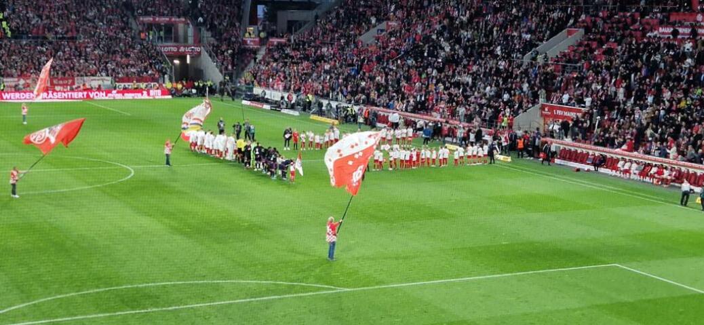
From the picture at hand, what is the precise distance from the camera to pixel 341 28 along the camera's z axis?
7438 cm

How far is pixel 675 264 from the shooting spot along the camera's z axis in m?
25.5

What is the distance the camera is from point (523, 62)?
178 feet

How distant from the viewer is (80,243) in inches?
1024

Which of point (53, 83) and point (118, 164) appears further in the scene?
point (53, 83)

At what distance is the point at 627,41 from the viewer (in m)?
49.6

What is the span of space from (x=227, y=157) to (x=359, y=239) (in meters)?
15.6

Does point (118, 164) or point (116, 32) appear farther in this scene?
point (116, 32)

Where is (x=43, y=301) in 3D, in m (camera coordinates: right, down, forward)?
(-7.08, 3.19, 20.88)

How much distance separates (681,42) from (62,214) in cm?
3415

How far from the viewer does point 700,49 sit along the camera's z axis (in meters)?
46.1

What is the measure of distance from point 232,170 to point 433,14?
31.5 m

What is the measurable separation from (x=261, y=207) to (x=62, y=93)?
1557 inches

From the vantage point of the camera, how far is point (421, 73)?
194 ft

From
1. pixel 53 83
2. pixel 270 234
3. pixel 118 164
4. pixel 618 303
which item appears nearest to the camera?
pixel 618 303

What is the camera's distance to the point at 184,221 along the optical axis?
2900 cm

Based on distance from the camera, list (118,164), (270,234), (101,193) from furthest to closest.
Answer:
1. (118,164)
2. (101,193)
3. (270,234)

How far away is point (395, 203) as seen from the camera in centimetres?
3259

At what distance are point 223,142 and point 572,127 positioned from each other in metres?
17.7

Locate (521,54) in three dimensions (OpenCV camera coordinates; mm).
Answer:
(10263, -6540, 55219)

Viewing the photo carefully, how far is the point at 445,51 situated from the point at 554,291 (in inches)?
1527

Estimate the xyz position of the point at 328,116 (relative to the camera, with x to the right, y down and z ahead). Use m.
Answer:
(-1.52, -3.00, 59.16)

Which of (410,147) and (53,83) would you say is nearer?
(410,147)
